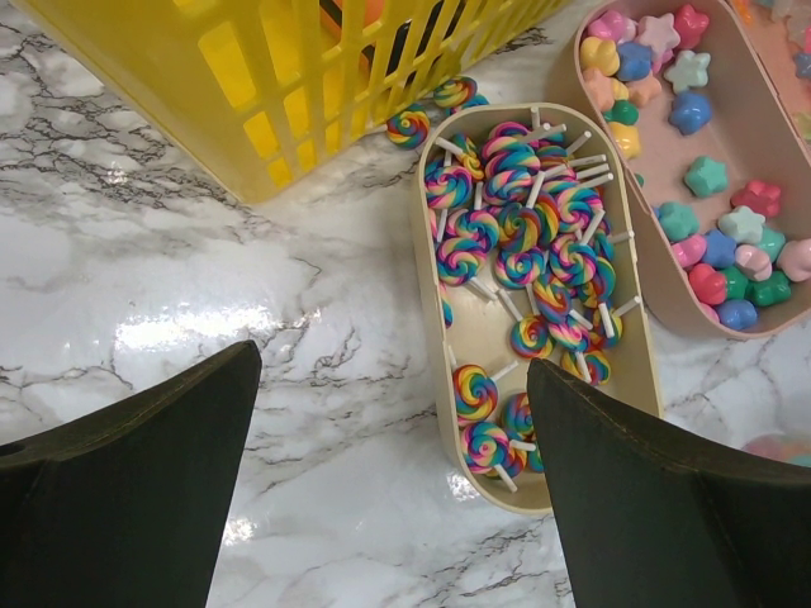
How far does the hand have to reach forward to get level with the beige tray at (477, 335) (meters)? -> 0.076m.
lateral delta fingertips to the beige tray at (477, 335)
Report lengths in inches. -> Should be 1.7in right.
